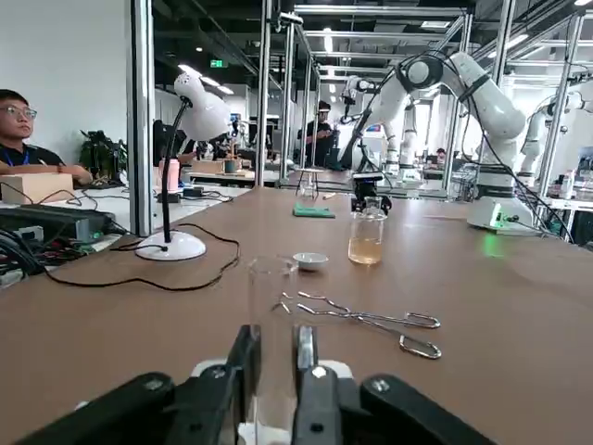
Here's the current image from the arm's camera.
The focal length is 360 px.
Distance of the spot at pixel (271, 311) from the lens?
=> Roughly 0.144 meters
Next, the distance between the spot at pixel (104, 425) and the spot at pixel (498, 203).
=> Roughly 1.303 meters
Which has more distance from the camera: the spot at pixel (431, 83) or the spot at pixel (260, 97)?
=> The spot at pixel (260, 97)
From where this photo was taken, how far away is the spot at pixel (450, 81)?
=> Roughly 1.179 meters
